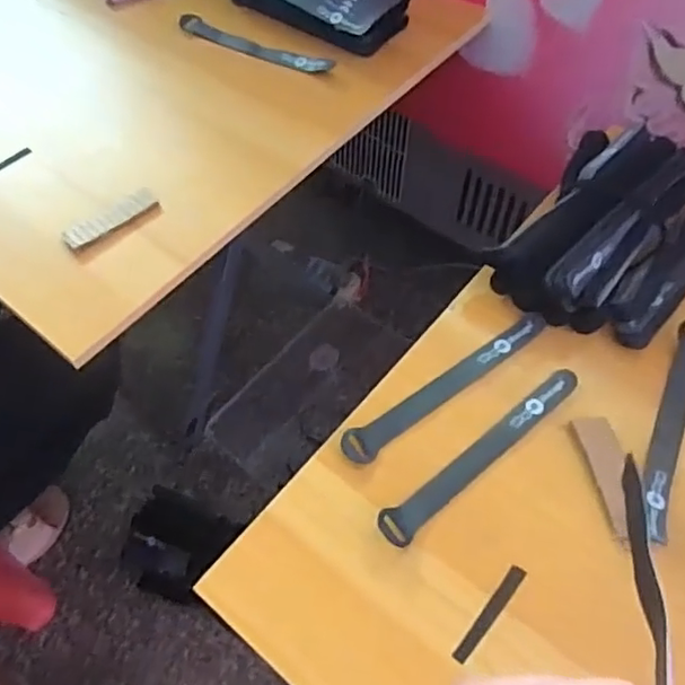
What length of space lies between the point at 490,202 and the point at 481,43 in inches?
12.06

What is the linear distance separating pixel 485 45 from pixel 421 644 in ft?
2.28

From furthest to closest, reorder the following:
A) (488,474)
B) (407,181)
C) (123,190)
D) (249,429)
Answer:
(407,181) > (249,429) > (123,190) > (488,474)

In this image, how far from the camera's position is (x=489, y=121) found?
0.86 metres

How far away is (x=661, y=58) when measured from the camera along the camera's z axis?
70.2 cm

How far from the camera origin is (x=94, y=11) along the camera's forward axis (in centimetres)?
80.5

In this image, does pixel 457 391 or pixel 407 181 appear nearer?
pixel 457 391

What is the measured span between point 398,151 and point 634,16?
50.0 centimetres

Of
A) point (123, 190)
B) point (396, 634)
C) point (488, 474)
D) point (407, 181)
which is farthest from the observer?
point (407, 181)

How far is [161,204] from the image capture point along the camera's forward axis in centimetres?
59.5

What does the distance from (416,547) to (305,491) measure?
0.281 ft

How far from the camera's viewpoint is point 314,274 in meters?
1.22

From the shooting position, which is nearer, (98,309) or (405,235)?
(98,309)

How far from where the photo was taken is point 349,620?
0.42 meters

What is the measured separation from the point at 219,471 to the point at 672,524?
0.67 meters

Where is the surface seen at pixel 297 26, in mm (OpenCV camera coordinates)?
(-54, -367, 756)

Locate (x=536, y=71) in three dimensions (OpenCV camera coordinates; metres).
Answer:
(0.230, -0.324, 0.797)

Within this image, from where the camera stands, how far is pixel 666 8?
0.67 meters

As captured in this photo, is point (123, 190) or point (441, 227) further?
point (441, 227)

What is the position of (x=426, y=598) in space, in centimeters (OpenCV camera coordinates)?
(5.3, 16.7, 43.3)

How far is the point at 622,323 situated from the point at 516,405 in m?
0.11

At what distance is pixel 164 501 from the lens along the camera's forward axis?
2.986 ft

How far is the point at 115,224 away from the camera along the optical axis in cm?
56.5
